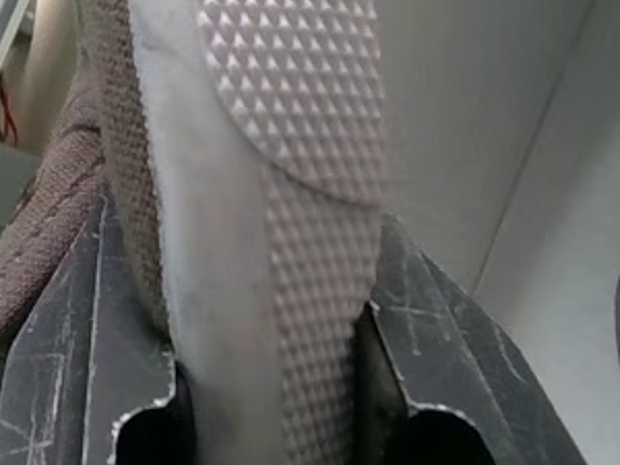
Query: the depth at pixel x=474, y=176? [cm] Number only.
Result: 25.6
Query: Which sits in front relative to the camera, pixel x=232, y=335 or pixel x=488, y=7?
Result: pixel x=232, y=335
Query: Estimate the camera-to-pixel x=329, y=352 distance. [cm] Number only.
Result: 6.6
